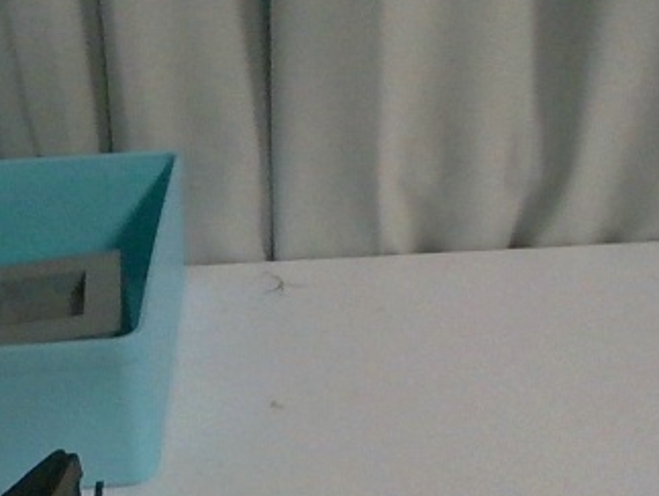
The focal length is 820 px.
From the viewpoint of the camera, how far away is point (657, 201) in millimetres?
652

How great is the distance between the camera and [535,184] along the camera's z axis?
0.653 metres

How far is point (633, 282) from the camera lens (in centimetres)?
62.0

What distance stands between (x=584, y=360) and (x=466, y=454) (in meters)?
0.125

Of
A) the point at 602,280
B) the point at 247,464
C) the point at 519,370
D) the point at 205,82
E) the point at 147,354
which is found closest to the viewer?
the point at 147,354

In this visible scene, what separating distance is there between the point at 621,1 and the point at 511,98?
0.099 meters

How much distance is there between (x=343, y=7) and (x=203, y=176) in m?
0.165

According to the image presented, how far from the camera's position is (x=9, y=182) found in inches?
22.98

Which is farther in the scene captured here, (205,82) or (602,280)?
(602,280)

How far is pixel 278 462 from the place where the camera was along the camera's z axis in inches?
18.03

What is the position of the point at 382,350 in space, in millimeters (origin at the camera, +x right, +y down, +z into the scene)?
(36, 69, 549)

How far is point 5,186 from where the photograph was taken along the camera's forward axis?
58.5 centimetres

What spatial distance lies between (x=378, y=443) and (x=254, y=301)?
0.569 ft

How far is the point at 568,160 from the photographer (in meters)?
0.631

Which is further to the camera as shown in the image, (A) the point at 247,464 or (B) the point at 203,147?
(B) the point at 203,147

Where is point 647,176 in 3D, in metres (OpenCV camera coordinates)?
(0.248, -0.056, 0.641)

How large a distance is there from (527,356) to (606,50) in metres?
0.224

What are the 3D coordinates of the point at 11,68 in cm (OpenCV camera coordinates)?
(-21.7, -12.2, 55.1)

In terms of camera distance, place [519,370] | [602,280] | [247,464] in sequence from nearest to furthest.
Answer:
[247,464]
[519,370]
[602,280]

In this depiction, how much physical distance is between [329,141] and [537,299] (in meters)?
0.192

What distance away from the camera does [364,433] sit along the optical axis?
478 millimetres

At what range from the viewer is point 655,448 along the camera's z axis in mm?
467
